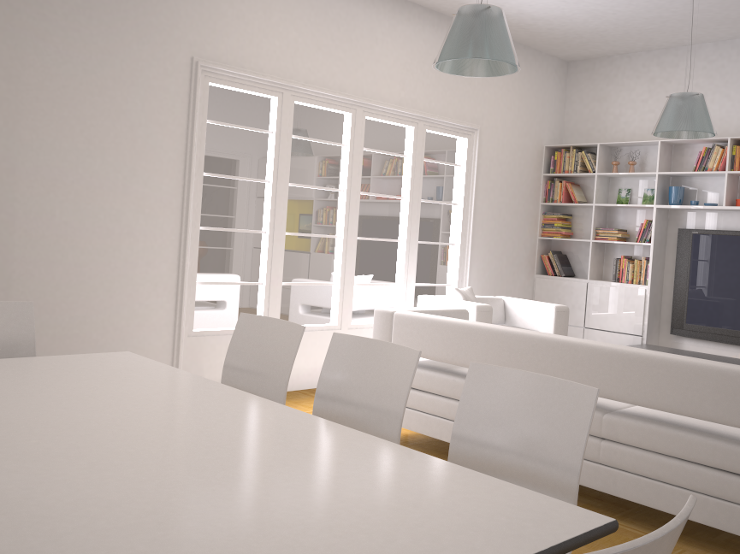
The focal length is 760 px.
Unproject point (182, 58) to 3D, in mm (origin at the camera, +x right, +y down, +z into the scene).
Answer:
(-1337, -1559, 5329)

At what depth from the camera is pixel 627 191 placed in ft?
26.7

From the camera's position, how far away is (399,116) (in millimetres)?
6906

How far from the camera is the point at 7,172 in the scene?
458cm

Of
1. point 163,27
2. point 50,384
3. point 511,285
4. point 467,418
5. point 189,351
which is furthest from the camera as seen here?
point 511,285

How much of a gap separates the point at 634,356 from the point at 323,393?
164 cm

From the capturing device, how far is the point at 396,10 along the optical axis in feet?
22.2

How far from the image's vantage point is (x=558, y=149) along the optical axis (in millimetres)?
8725

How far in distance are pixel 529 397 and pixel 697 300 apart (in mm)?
5792

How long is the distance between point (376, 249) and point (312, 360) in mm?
1207

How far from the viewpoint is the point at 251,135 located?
5856 millimetres

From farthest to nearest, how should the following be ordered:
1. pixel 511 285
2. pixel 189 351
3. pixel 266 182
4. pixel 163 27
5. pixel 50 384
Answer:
pixel 511 285 > pixel 266 182 > pixel 189 351 > pixel 163 27 > pixel 50 384

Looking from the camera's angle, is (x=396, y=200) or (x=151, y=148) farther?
(x=396, y=200)

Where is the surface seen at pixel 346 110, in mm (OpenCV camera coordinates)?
(-199, -1430, 6466)

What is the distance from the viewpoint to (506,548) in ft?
5.07

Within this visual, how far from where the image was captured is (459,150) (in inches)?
300

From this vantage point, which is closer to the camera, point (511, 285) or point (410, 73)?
point (410, 73)

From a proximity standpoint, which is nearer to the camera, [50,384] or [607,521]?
[607,521]

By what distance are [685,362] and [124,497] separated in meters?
2.77

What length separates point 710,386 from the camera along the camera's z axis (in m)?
3.49

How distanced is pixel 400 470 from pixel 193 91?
4094 mm

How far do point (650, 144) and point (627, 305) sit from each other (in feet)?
5.55

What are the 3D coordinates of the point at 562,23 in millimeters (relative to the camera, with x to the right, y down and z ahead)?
(1858, -2449, 7280)
